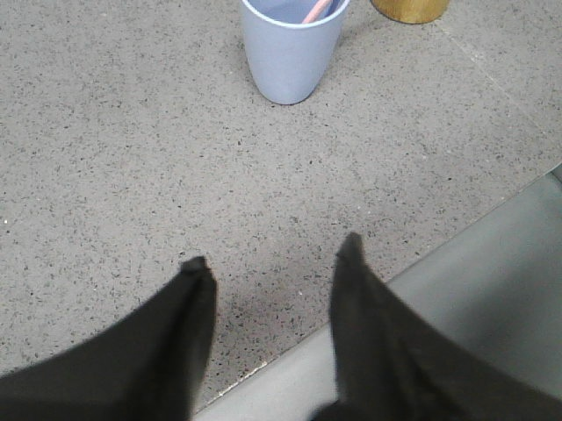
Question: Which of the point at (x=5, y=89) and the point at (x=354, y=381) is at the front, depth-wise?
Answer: The point at (x=354, y=381).

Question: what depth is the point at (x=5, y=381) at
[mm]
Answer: Roughly 64 millimetres.

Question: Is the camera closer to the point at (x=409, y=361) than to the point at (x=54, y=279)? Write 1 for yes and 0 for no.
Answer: 1

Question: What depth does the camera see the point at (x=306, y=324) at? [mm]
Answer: Roughly 305 millimetres.

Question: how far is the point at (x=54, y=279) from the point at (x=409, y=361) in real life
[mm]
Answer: Roughly 299 millimetres.

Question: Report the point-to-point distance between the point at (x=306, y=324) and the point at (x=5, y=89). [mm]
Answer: Roughly 318 millimetres.

